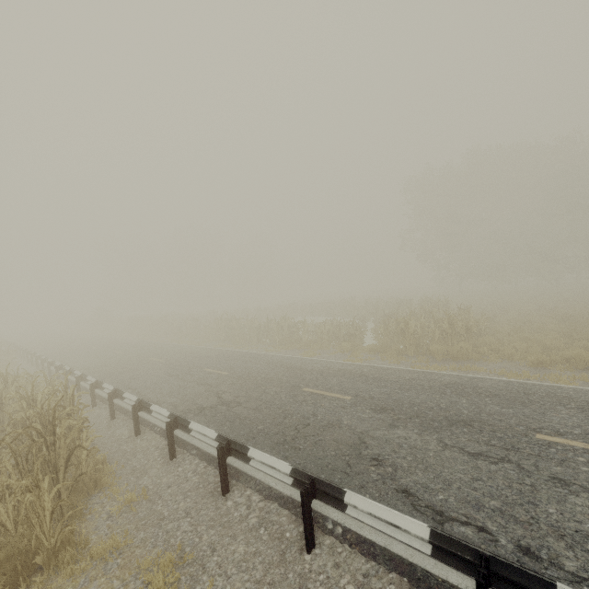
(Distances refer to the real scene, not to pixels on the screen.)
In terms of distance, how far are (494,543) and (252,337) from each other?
18031mm

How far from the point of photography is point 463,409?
7059mm

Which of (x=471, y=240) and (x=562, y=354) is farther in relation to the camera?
(x=471, y=240)

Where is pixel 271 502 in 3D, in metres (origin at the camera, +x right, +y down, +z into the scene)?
(-0.38, 3.50, 4.95)

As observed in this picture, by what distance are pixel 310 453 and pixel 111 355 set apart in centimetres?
1843

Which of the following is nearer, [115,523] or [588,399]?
[115,523]

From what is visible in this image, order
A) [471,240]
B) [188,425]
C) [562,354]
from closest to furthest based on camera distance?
[188,425], [562,354], [471,240]

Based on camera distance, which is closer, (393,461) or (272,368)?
(393,461)

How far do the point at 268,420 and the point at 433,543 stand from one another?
506cm

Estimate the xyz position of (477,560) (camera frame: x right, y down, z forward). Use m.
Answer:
(1.76, 2.56, 2.84)

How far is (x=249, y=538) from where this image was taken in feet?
14.3

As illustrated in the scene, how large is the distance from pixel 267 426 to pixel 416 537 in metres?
4.61

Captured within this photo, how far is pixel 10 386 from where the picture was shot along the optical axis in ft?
30.0

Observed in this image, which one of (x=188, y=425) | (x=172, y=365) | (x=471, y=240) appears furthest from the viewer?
(x=471, y=240)

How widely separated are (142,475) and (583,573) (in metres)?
7.08

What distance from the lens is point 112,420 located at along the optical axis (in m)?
9.29

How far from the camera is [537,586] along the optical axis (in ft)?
8.36

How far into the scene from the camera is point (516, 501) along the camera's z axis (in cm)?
422

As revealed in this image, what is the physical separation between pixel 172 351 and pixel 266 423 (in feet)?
44.7

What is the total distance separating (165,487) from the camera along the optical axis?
226 inches
